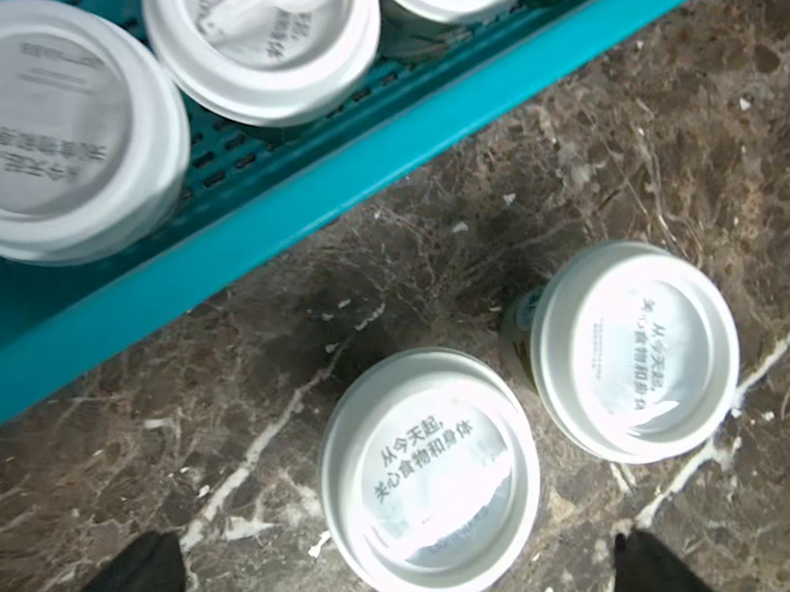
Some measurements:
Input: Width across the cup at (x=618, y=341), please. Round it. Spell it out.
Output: Seven centimetres.
